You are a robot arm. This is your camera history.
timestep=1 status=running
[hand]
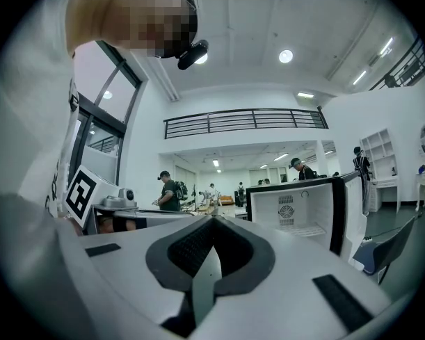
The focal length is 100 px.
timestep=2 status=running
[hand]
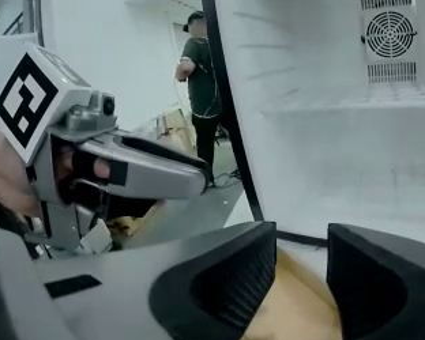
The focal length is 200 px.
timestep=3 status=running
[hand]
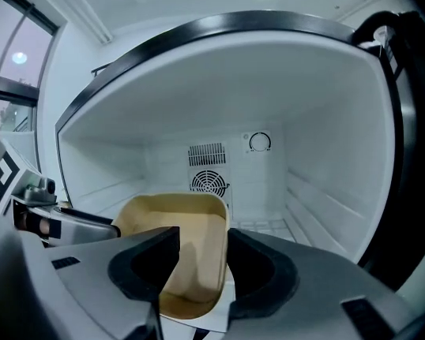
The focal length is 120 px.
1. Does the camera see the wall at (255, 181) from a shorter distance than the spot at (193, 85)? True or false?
False.
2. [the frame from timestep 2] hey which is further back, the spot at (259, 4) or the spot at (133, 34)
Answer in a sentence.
It's the spot at (133, 34).
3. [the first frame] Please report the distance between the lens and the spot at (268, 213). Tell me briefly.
Around 0.60 meters.
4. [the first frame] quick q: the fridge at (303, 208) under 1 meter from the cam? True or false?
True.
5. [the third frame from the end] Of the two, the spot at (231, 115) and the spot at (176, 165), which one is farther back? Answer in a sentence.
I think the spot at (176, 165).
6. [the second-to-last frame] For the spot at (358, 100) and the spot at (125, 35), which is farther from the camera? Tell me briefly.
Probably the spot at (125, 35).
